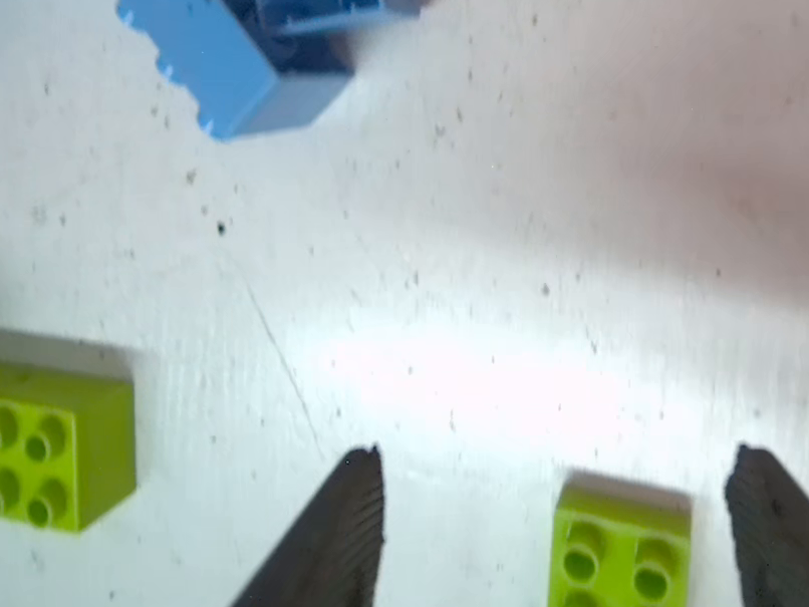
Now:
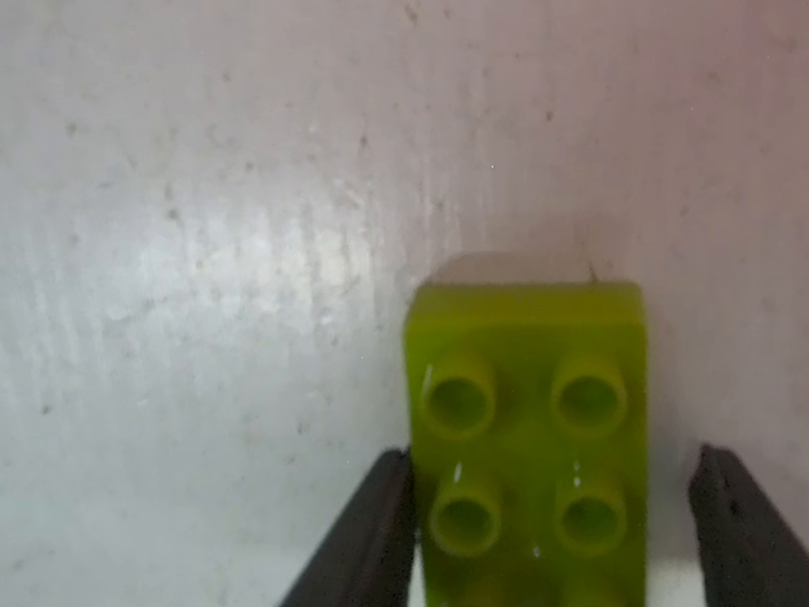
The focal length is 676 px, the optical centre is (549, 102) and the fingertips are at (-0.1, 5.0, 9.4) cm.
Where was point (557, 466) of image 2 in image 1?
out of view
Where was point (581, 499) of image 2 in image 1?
out of view
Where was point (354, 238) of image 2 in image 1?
[546, 459]
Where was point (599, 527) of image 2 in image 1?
out of view
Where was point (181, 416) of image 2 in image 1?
[433, 544]
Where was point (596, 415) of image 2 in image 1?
[654, 593]
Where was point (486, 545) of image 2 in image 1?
out of view
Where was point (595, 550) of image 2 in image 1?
out of view
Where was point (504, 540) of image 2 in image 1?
out of view
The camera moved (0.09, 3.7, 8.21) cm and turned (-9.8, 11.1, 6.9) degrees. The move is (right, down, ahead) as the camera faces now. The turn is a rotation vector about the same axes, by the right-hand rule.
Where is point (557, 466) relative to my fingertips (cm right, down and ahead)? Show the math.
Same point in image 1: out of view, so can't triangulate
Depth by eye ~ 8.7 cm
Right of the camera ~ 0.1 cm
Down from the camera ~ 4.4 cm
From the fingertips = (right, down, depth) - fingertips = (0.1, 4.4, 8.7) - (-0.1, 5.0, 9.4) = (0.2, -0.6, -0.7) cm
Would closing now pinch that exact spot? yes
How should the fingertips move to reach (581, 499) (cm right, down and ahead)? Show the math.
Same point in image 1: out of view, so can't triangulate
Depth by eye ~ 8.9 cm
Right of the camera ~ 0.4 cm
Down from the camera ~ 4.9 cm
From the fingertips = (right, down, depth) - fingertips = (0.4, 4.9, 8.9) - (-0.1, 5.0, 9.4) = (0.5, -0.1, -0.5) cm
Would closing now pinch that exact spot? yes
